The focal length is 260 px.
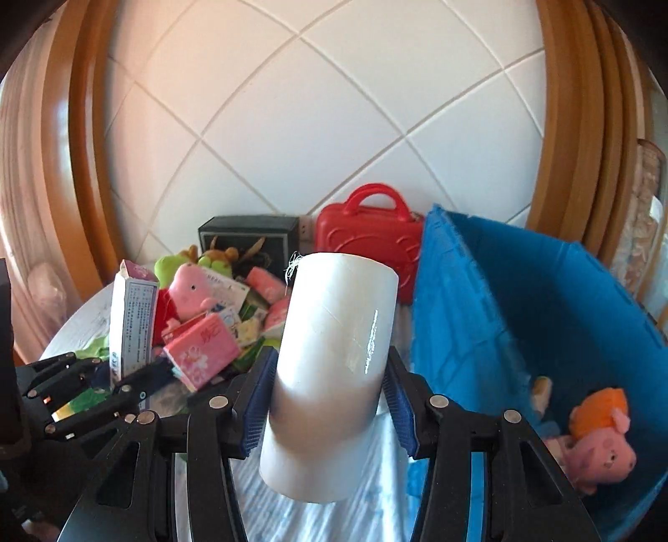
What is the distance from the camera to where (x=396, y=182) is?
66.0cm

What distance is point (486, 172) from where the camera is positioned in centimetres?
57.4

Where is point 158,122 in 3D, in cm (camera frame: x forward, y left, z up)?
(52.6, 51.5, 48.6)

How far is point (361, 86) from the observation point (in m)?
0.523

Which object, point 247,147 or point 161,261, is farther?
point 247,147

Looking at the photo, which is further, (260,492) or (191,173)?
(191,173)

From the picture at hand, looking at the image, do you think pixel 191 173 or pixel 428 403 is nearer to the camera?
pixel 428 403

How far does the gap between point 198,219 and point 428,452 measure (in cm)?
82.3

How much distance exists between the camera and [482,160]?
0.560 m

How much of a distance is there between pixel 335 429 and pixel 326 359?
31 millimetres

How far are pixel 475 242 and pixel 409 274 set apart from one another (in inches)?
7.76

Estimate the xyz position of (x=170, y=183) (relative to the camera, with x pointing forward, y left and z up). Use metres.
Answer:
(0.638, 0.496, 0.313)

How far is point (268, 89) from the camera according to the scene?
511 millimetres

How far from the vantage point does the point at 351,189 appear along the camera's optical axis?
2.256 ft

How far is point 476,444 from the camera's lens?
65 millimetres

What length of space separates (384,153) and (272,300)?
0.480 m

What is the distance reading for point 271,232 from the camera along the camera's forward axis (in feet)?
2.006
